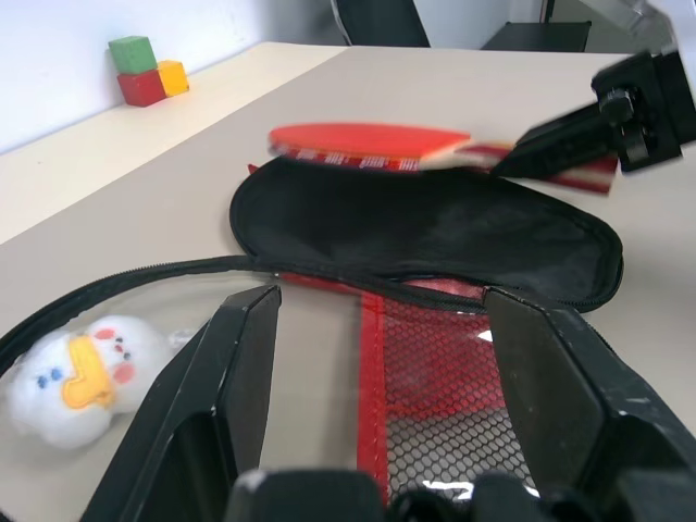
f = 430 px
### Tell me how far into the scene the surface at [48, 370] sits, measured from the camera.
16.9 cm

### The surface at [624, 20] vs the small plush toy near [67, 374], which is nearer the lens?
The small plush toy near [67, 374]

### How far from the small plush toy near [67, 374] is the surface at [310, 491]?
16.0 cm

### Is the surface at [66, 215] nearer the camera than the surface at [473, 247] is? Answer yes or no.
No

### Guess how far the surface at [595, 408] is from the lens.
6.2 cm

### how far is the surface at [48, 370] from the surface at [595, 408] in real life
18.8 cm

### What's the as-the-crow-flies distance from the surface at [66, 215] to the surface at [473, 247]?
33.6 cm

